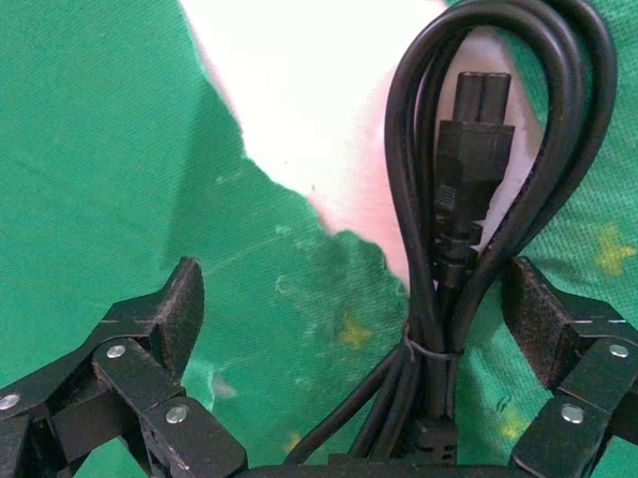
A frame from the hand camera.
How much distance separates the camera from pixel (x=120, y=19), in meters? 0.160 m
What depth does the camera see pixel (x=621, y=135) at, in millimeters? 131 mm
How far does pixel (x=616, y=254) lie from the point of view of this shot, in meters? 0.139 m
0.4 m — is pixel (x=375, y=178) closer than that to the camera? yes
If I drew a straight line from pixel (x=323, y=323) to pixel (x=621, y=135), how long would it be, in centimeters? 11.3 cm
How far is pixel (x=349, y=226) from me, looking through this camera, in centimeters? 16.0 cm
